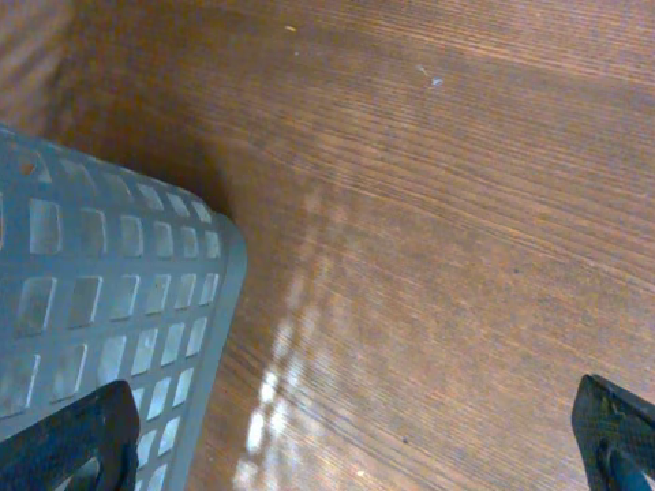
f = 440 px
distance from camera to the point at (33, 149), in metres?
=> ~0.200 metres
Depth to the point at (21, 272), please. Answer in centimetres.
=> ~18.1 centimetres
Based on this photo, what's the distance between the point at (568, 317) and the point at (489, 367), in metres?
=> ~0.055 metres
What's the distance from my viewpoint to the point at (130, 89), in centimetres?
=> ~43.2 centimetres
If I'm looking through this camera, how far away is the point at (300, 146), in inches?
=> ~13.3 inches
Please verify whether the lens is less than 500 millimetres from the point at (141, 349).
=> yep
